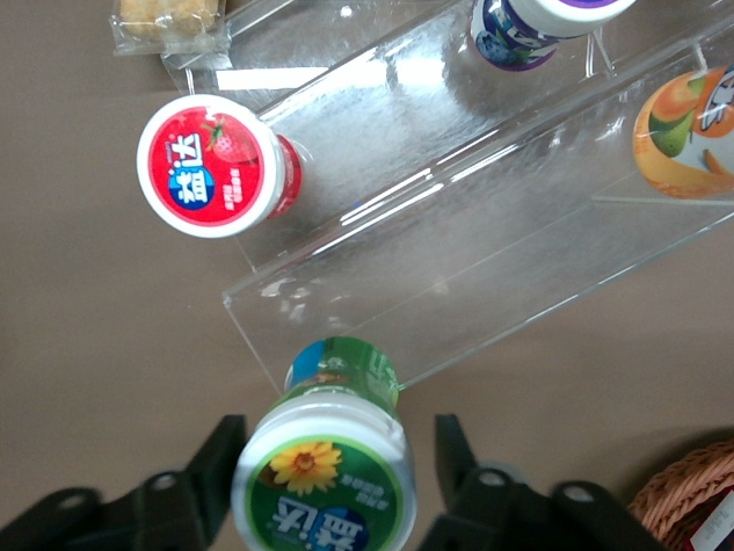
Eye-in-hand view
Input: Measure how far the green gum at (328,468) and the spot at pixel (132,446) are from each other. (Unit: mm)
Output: 327 mm or so.
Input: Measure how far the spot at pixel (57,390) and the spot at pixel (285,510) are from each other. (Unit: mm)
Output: 339 mm or so.
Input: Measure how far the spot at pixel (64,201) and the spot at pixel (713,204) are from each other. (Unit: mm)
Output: 419 mm or so.
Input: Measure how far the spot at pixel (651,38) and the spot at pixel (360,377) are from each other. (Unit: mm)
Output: 335 mm or so.
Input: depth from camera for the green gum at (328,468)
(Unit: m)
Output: Maybe 0.125 m.
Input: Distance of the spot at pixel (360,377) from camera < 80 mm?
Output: No
